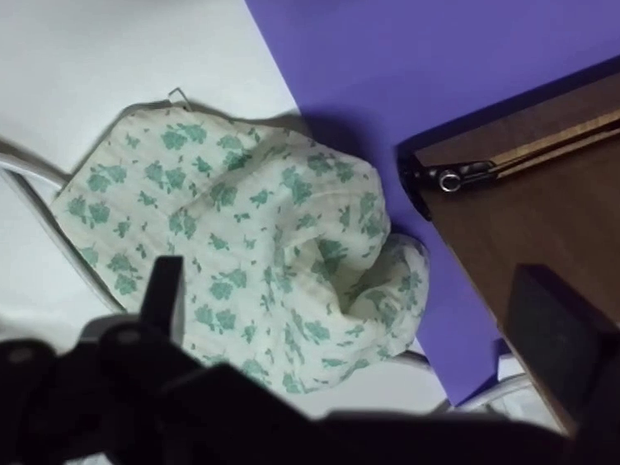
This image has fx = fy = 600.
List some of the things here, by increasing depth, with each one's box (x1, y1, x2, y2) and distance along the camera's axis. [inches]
1. green floral cloth: [53, 107, 429, 392]; 12.6 in
2. white cable: [456, 373, 533, 411]; 17.1 in

